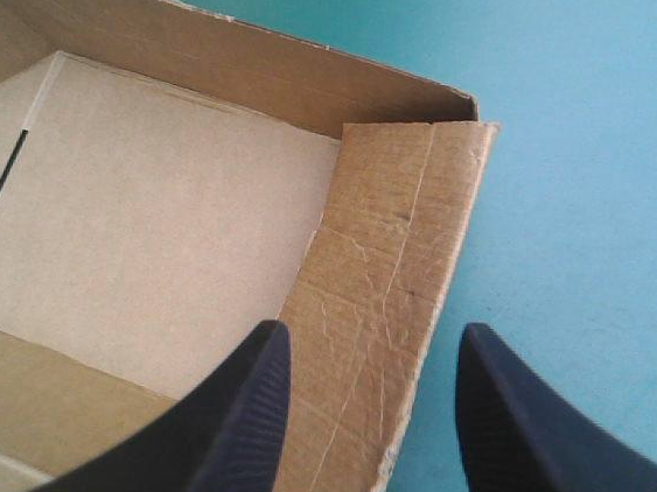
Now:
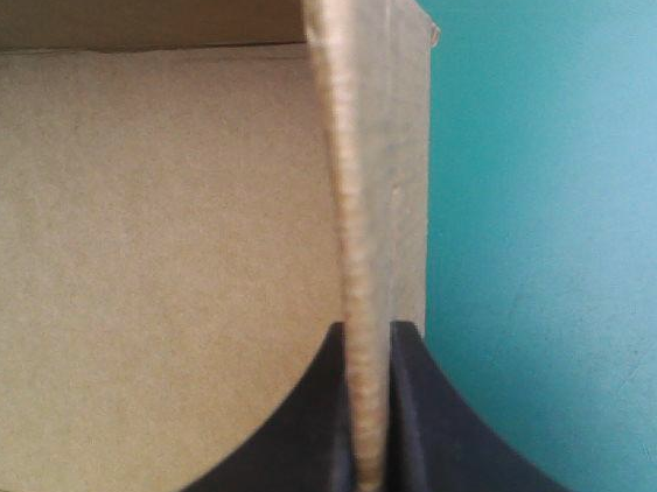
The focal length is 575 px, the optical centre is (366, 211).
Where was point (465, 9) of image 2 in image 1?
out of view
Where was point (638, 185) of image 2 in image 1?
[520, 118]
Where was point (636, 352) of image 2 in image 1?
[484, 310]
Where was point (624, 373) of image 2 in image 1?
hidden
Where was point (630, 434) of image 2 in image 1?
hidden
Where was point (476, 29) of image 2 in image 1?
out of view
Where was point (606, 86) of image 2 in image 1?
out of view
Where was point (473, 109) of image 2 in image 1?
out of view
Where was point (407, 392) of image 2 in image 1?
on the gripper
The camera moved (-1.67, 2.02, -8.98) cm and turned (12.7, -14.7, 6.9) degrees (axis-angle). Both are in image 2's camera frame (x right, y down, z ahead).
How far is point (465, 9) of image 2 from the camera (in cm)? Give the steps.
Same point in image 1: out of view, so can't triangulate
Depth ≈ 50.1 cm
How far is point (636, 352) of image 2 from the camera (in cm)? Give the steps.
Same point in image 1: (484, 310)
Lens distortion: small
Without the rotation = (484, 310) rotated by (-12.7, 14.7, -6.9) degrees = (687, 439)
Parallax in y = 439 - 352 = 87 px
Pixels from centre = 439 - 211 = 228 px
Depth = (focal length * move down - pixels from centre * move ahead) / parallax = (575 * 2.02 - 228 * (-8.98)) / 87 = (1161.5 - (-2047.44)) / 87 = 3208.94 / 87 = 36.9 cm
